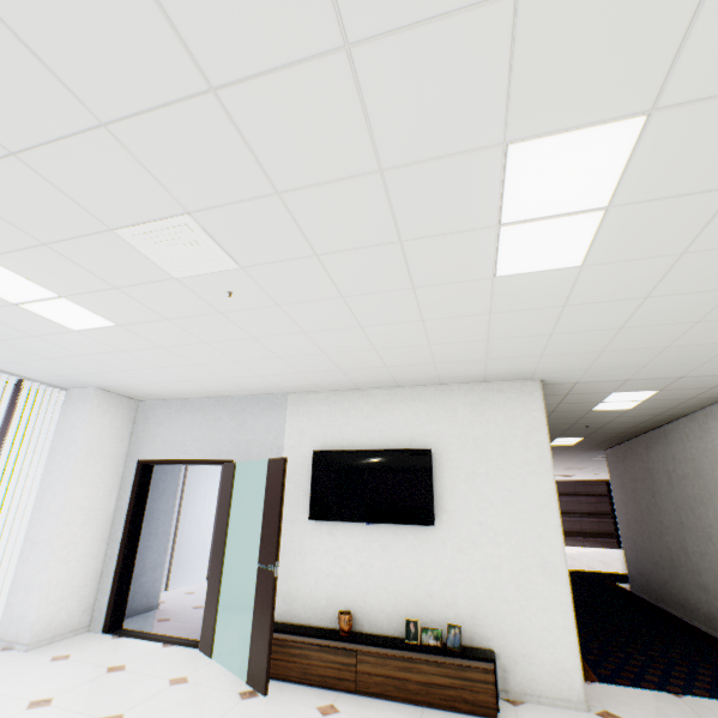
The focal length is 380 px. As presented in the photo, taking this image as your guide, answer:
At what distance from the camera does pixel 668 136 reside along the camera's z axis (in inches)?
60.0

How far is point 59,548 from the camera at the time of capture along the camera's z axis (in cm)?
446

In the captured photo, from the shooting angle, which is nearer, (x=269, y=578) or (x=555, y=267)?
(x=555, y=267)

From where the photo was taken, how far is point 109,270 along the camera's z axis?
8.03ft

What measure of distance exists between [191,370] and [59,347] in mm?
1240

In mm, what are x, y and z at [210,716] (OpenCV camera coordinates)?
(-1185, 2847, 2967)

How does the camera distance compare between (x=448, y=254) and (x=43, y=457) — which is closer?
(x=448, y=254)

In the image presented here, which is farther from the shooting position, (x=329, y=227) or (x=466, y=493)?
(x=466, y=493)

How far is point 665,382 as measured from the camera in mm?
4381

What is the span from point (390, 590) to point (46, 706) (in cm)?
307

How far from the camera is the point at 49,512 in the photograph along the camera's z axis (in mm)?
4592

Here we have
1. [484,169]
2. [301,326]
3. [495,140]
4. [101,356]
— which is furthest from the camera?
[101,356]

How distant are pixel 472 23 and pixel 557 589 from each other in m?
4.32

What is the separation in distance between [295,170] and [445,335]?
1986 mm

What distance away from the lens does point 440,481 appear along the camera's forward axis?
13.9 feet

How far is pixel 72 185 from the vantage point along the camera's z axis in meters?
1.79

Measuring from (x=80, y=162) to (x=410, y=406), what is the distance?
3.77m

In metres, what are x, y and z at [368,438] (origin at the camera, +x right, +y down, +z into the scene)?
(0.11, 0.96, 4.64)

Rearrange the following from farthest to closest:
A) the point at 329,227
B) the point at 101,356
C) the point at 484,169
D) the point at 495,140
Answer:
the point at 101,356 > the point at 329,227 > the point at 484,169 > the point at 495,140

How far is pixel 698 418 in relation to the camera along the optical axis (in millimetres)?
5527

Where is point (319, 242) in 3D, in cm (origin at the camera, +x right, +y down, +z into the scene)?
(-22, -65, 216)

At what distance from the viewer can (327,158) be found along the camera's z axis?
164 centimetres

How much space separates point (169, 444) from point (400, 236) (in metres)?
4.78
